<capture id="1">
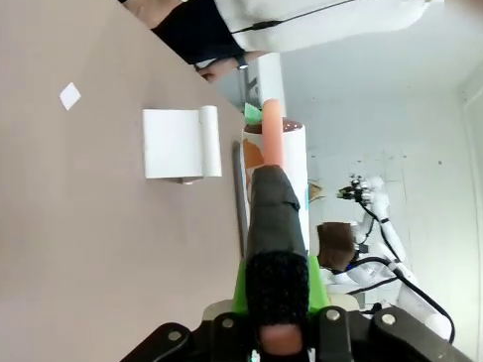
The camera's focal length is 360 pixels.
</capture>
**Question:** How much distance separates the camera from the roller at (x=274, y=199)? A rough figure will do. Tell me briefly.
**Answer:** 142 millimeters or so.

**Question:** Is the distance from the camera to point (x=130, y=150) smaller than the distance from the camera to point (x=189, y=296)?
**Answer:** Yes

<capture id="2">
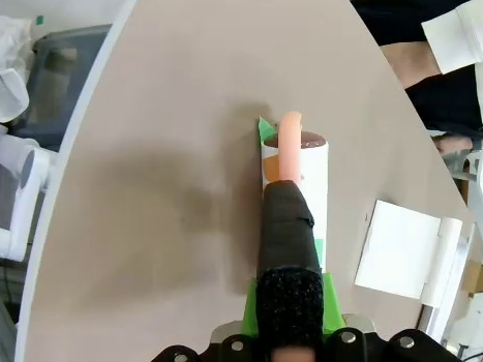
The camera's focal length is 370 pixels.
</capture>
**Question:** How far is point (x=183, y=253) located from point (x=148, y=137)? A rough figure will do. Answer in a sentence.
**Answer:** It comes to 73 millimeters.

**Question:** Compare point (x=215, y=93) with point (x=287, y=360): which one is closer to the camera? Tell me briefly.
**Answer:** Should be point (x=287, y=360).

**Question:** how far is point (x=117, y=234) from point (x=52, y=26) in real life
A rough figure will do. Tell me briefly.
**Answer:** Best guess: 954 millimeters.

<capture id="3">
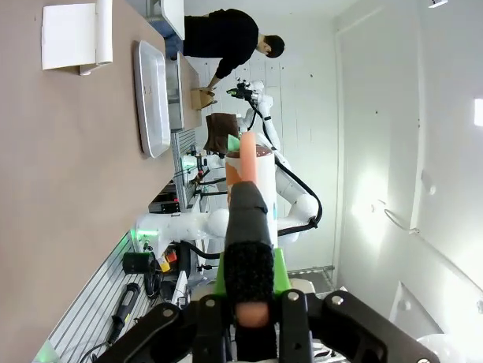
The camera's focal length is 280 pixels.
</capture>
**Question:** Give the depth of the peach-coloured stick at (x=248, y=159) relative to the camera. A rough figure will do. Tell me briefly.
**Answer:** Roughly 206 millimeters from the viewpoint.

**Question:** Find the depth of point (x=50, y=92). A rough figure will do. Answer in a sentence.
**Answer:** That's 345 millimeters.

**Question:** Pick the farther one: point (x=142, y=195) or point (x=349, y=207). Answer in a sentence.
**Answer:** Point (x=349, y=207), it's more distant.

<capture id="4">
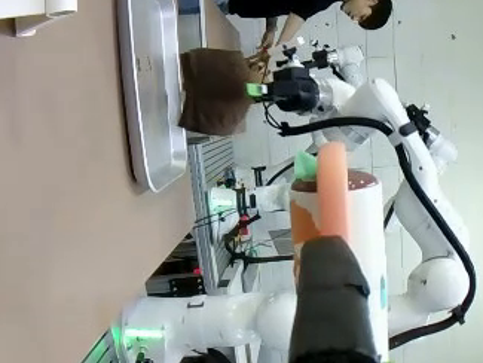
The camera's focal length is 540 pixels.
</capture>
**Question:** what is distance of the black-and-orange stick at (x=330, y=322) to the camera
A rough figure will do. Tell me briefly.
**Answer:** Approximately 119 millimeters.

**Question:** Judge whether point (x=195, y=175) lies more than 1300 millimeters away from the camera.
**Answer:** Yes

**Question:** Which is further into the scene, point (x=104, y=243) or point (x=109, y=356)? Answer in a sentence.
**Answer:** The more distant is point (x=109, y=356).

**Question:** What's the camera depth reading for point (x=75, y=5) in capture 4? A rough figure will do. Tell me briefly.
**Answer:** Somewhere near 412 millimeters.

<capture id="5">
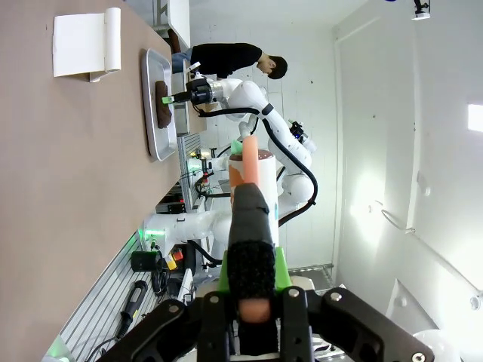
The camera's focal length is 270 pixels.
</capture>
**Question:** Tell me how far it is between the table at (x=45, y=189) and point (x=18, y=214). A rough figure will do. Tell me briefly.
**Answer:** Approximately 70 millimeters.

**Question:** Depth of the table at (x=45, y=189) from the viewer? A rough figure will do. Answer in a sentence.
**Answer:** It's about 308 millimeters away.

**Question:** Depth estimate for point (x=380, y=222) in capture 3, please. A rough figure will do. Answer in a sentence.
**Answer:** The camera is 2958 millimeters from point (x=380, y=222) in capture 3.

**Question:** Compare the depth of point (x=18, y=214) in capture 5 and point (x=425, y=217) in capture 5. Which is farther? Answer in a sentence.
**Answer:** Point (x=425, y=217) in capture 5 lies farther out.

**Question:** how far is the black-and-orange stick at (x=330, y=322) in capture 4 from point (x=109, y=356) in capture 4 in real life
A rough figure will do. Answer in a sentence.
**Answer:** It's about 978 millimeters.

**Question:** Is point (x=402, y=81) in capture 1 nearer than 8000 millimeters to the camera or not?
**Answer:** Yes

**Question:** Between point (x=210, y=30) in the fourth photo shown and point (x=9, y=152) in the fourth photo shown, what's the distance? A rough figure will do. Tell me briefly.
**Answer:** About 1945 millimeters.

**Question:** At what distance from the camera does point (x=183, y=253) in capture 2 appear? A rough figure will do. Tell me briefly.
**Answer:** Looks like 218 millimeters.

